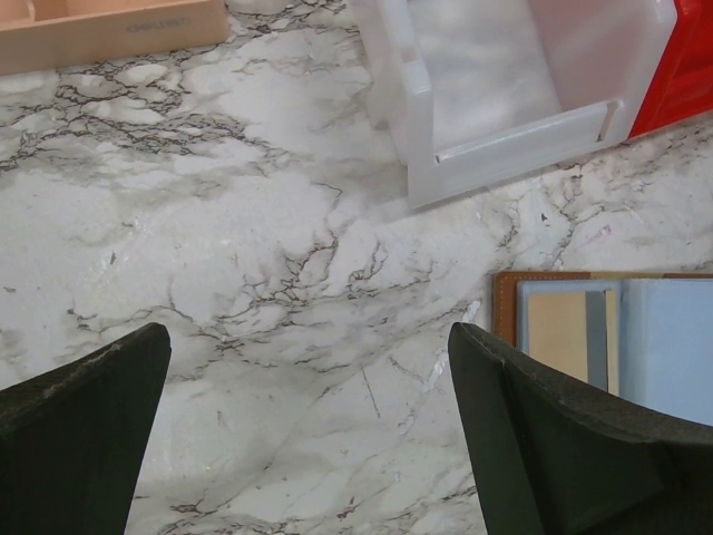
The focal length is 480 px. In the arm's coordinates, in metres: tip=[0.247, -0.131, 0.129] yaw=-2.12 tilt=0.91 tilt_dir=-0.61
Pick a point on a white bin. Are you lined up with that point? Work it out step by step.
White bin: at (511, 78)
Going straight down, the gripper lands at: (303, 316)
Offset right in the picture: about 0.118 m
Offset up in the picture: about 0.133 m
Picture right, in the arm's axes = (cos(yaw), sin(yaw)) = (cos(-2.12), sin(-2.12)) = (-0.522, -0.853)
Picture up, in the arm's axes = (-sin(yaw), cos(yaw)) = (0.853, -0.522)
Move = offset right * picture right + offset up * picture up = 0.118 * (-0.522, -0.853) + 0.133 * (0.853, -0.522) = (0.052, -0.170) m
Target = tip + move = (0.247, -0.131) + (0.052, -0.170) = (0.299, -0.301) m
Distance to move = sqrt(0.052^2 + (-0.170)^2) = 0.178 m
Lined up (within 0.02 m)? 0.178 >= 0.02, so no
